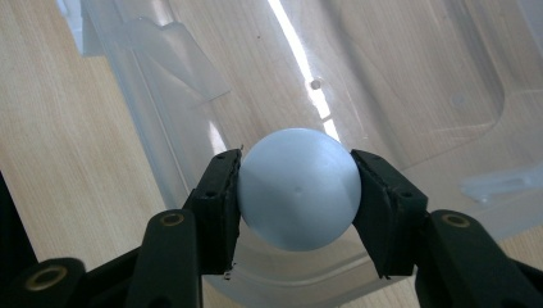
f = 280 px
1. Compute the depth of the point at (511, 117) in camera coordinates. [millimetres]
Approximately 174 mm.
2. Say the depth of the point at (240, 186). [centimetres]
8.6 cm from the camera.
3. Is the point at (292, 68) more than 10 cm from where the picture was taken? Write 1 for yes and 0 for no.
1
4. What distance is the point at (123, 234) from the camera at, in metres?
0.185 m, roughly.
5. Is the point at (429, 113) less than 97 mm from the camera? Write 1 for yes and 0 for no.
0
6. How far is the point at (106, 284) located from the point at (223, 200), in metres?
Close to 0.031 m.
